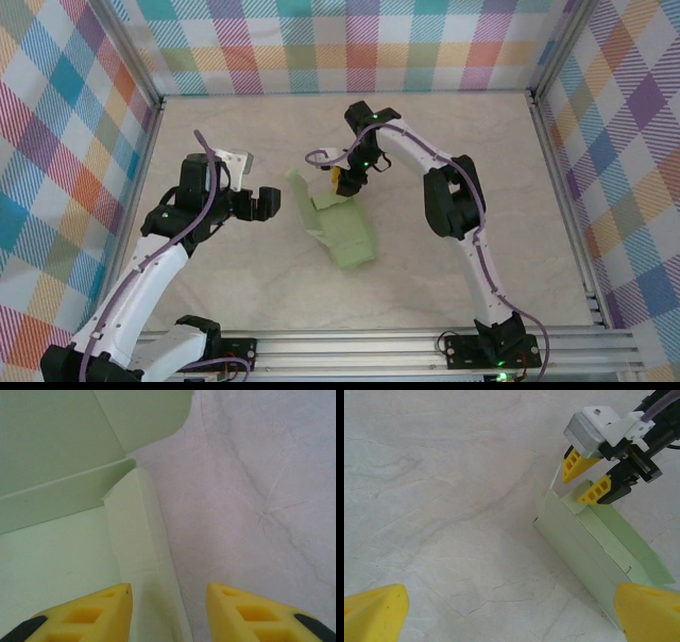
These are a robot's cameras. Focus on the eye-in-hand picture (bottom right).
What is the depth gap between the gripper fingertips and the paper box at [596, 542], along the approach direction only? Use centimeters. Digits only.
11.3
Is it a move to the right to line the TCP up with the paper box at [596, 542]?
Yes
